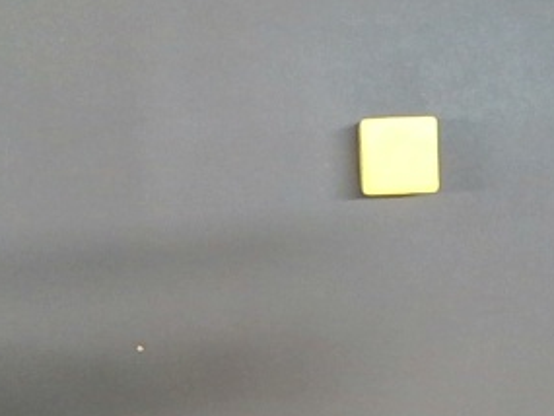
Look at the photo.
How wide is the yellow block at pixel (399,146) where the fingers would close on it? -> Maybe 5.0 cm.
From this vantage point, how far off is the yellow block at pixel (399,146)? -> 48.2 cm from the camera.
